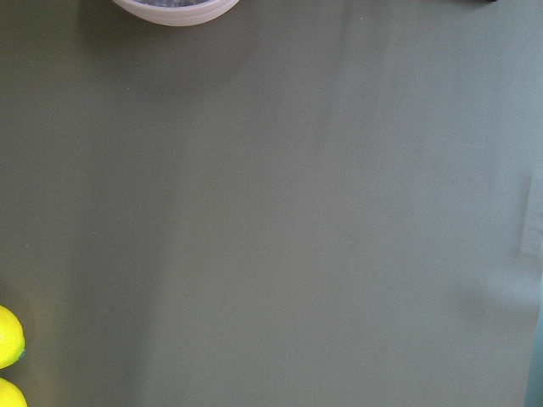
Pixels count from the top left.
At what distance from the camera does the spot at pixel (88, 44) appear? (in centimeters)
Answer: 43.5 cm
depth of the spot at pixel (394, 72)
(in centimeters)
Answer: 47.0 cm
If you stretched a string from the spot at pixel (88, 44) straight to the spot at pixel (394, 72), how long would it be? (in centimeters)
Answer: 35.3 cm
